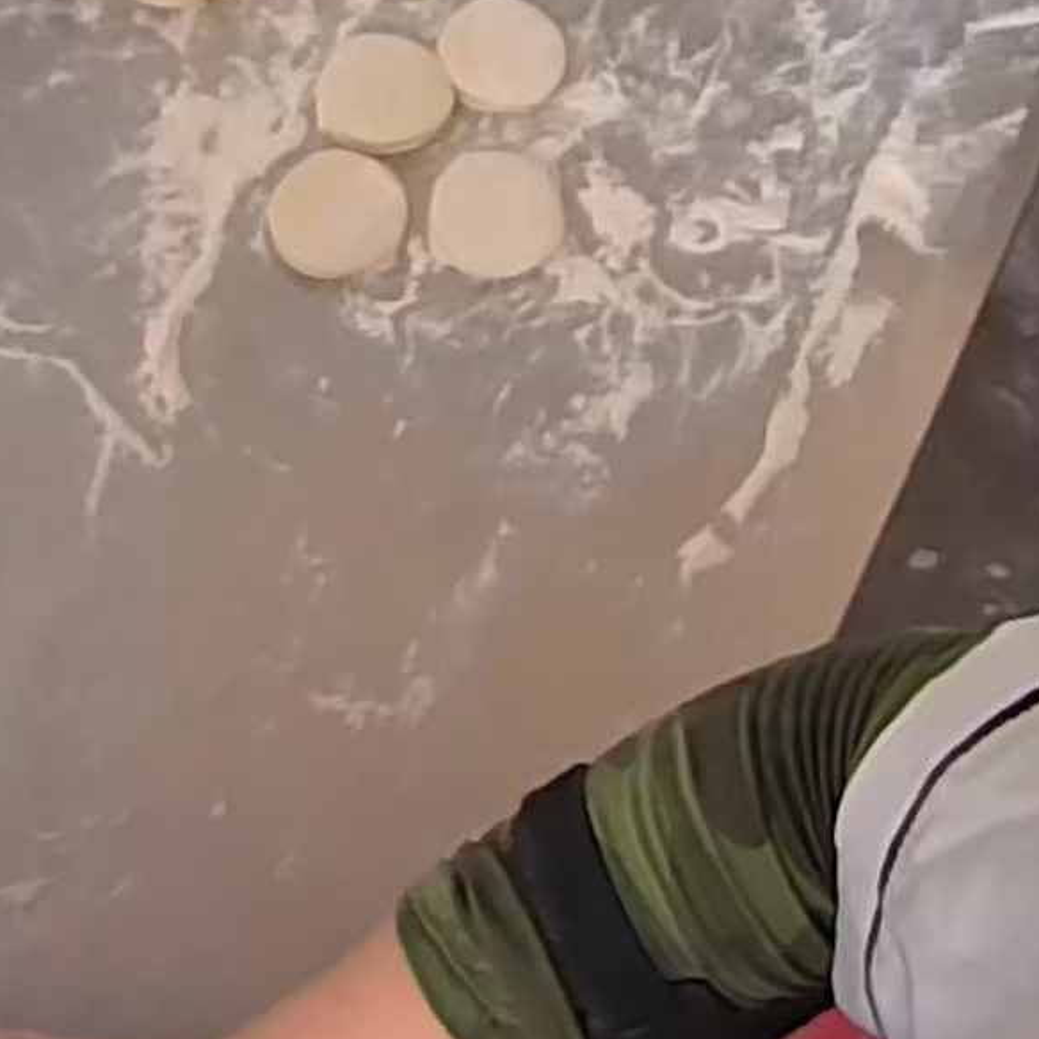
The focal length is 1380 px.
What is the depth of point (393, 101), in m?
0.81
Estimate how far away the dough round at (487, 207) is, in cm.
77.8
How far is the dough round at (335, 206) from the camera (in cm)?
78.2
